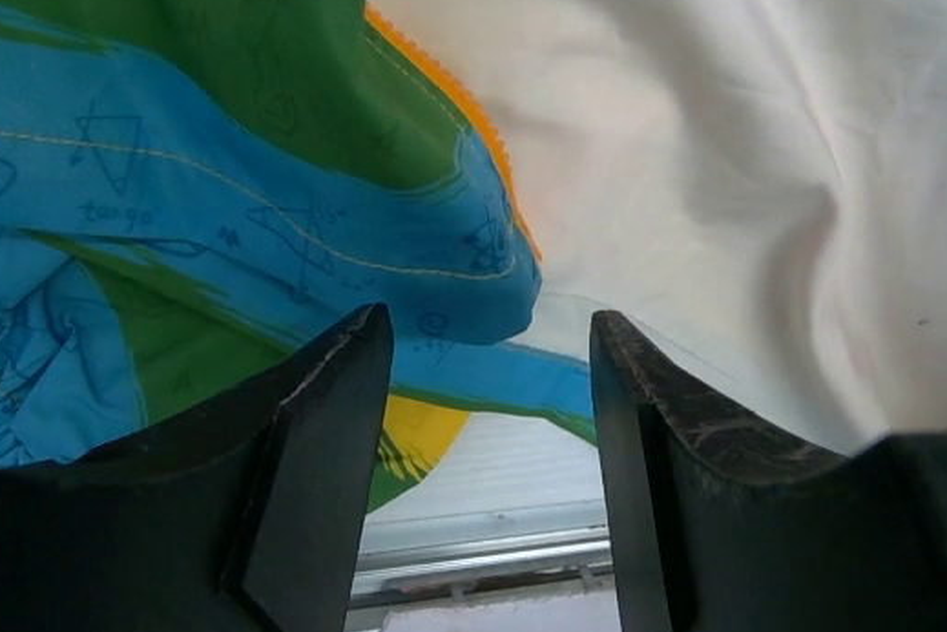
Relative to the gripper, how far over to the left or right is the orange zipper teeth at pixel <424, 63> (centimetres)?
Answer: Left: 1.6 cm
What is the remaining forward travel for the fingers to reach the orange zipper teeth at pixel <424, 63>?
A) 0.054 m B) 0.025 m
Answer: A
